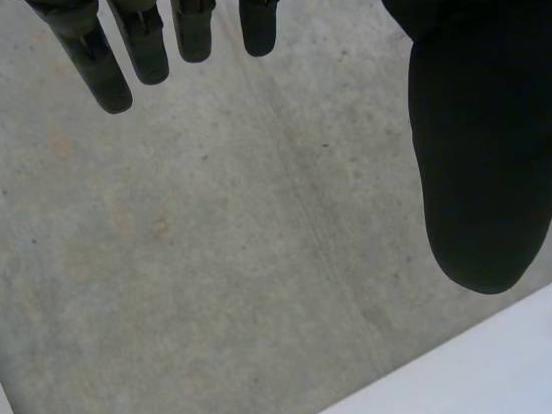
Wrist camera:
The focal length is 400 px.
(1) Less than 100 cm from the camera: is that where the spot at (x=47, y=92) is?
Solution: yes
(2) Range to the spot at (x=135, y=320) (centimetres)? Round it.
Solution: ~65 cm
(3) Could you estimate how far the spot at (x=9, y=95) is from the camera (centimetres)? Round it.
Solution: ~65 cm
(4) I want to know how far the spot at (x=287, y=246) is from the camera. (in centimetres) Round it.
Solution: ~70 cm
